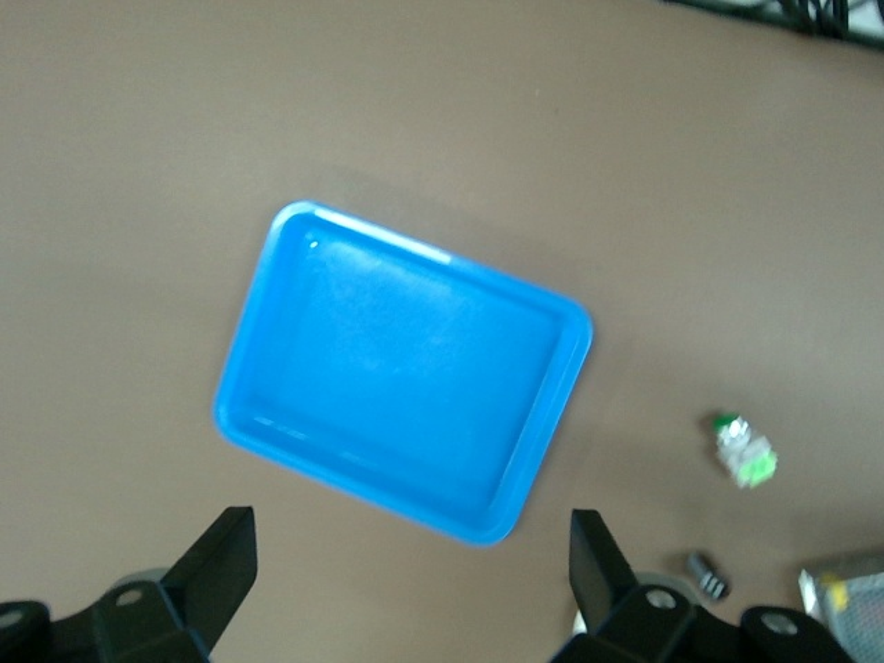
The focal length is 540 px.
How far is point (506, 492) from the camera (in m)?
0.545
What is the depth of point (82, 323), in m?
0.594
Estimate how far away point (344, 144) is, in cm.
54.3
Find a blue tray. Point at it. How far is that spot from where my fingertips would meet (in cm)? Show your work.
Where the fingertips would meet: at (412, 539), depth ≈ 16.4 cm
Blue tray: at (401, 372), depth ≈ 56.0 cm
Ahead = object depth − fingertip depth = 56.0 − 16.4 = 39.6 cm
Right of the fingertips ≈ -3.7 cm
Down from the fingertips ≈ -2.6 cm
Straight-line distance = √(ahead² + right² + down²) = √(39.6² + (-3.7)² + (-2.6)²) = 39.9 cm
